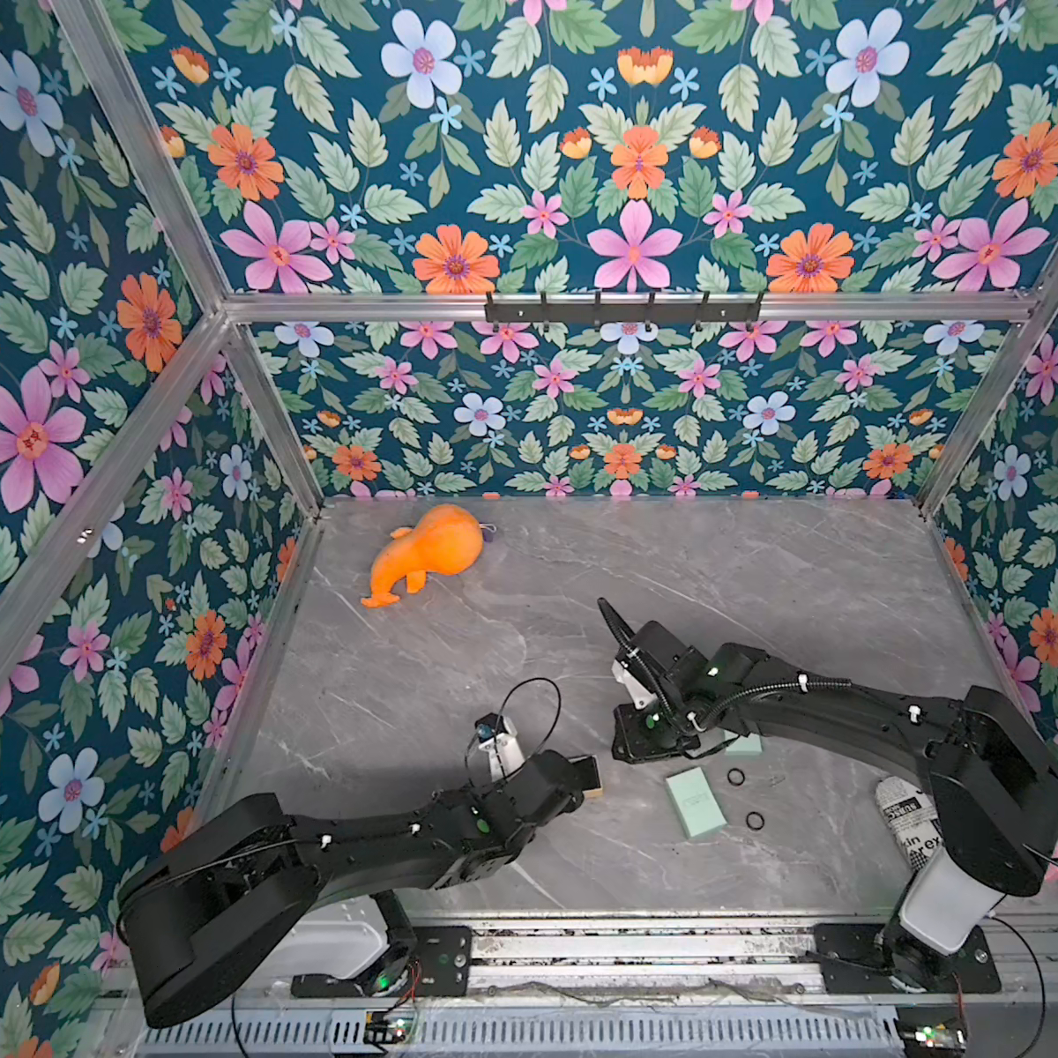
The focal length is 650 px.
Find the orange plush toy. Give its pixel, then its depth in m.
(448, 540), 1.083 m
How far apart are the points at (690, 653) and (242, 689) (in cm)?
75.9
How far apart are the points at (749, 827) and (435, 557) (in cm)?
62.5
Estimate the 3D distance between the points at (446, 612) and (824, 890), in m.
0.679
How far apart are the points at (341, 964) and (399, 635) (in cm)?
51.3
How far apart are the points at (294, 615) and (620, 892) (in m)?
0.687
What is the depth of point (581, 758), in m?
0.887
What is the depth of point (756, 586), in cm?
110.2
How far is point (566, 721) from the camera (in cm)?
95.9
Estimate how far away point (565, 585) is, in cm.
111.1
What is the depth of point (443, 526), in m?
1.069
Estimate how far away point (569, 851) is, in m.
0.839
